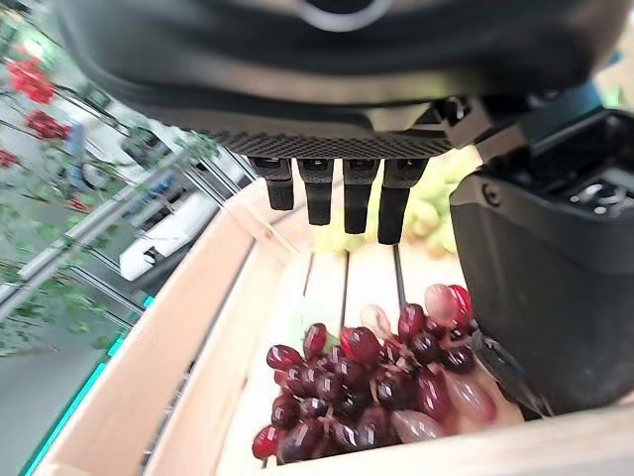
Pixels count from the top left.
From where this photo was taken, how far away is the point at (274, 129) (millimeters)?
The point at (274, 129) sits about 62mm away.
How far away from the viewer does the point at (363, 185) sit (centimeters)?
Its depth is about 14.0cm.
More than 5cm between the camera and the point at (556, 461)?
yes
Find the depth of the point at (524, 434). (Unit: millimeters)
Estimated at 86mm.
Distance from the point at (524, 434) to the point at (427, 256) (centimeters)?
Somewhere around 18.9cm.
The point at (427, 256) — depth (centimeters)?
Estimated at 26.6cm.
